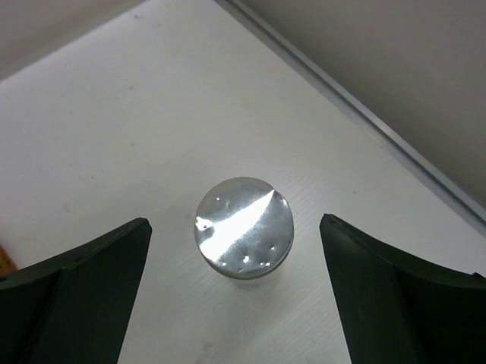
**Q: lateral offset of the silver cap at pixel column 244, row 227 from the end effector's fingertips.**
Right 0.005 meters.

**Determine if the end effector, advanced 0.1 meters along its pointing direction, would still be short of the raised strip at pixel column 365, row 113. Return a boolean.**
True

**How far sideways must you move the gripper to be aligned with the raised strip at pixel column 365, row 113?**
Right 0.156 meters.

**how much further forward from the gripper tips to the silver cap at pixel column 244, row 227**
Approximately 0.009 meters.

